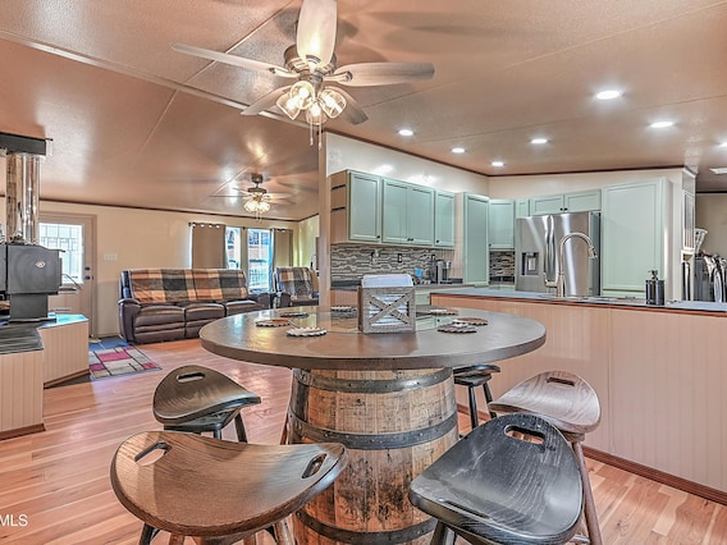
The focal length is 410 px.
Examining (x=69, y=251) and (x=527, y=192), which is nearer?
(x=527, y=192)

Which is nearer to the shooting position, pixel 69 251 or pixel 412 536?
pixel 412 536

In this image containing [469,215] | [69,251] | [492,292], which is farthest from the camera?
[69,251]

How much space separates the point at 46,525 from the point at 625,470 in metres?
2.69

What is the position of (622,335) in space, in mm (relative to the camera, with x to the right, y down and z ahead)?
(1381, 337, 2169)

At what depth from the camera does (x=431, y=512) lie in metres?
0.83

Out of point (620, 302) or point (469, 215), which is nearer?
point (620, 302)

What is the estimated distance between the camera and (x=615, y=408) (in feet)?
7.21

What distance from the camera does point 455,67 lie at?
8.78ft

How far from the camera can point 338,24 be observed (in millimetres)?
2171

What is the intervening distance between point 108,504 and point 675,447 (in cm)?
267

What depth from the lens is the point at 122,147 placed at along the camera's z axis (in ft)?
14.2

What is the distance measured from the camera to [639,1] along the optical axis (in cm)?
196

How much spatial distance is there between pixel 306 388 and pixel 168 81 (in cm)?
262

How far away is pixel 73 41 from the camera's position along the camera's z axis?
2416 mm

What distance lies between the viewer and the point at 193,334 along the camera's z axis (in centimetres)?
649

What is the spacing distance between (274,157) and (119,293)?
4.26 m

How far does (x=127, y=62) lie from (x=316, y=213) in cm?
604

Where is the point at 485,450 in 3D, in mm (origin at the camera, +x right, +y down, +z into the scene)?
(304, 443, 1018)

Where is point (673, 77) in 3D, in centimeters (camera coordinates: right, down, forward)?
(208, -131, 273)

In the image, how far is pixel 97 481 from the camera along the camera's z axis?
2.07 metres

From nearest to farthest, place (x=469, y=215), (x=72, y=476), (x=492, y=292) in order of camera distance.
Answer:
(x=72, y=476) → (x=492, y=292) → (x=469, y=215)

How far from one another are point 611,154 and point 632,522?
13.2 feet
